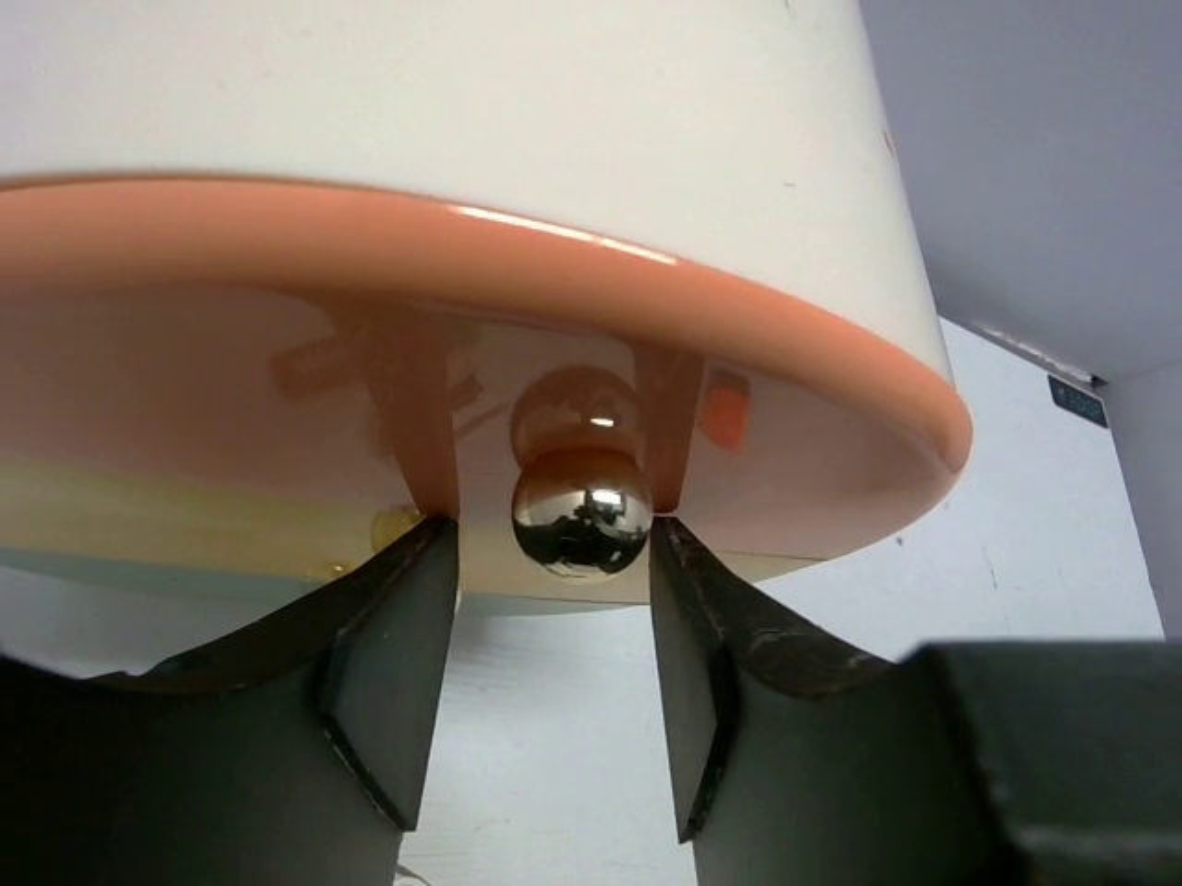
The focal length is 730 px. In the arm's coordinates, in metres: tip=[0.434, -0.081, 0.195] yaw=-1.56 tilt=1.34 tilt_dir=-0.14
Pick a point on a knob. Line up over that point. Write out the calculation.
Knob: at (582, 512)
Spot straight below the gripper: (551, 531)
Gap right in the picture ~ -0.011 m (measured parallel to the ground, though from here the point appears right of the landing spot)
Gap up in the picture ~ -0.006 m (measured parallel to the ground, though from here the point appears above the landing spot)
Picture right, in the arm's axes = (cos(yaw), sin(yaw)) = (cos(-1.56), sin(-1.56)) = (0.011, -1.000)
Picture up, in the arm's axes = (-sin(yaw), cos(yaw)) = (1.000, 0.011)
Move = gap right * picture right + gap up * picture up = -0.011 * (0.011, -1.000) + (-0.006) * (1.000, 0.011) = (-0.006, 0.011) m
Goal = tip + move = (0.434, -0.081) + (-0.006, 0.011) = (0.428, -0.070) m
Distance to move = sqrt((-0.006)**2 + 0.011**2) = 0.013 m
Already lined up (within 0.02 m)? 0.013 < 0.02, so yes
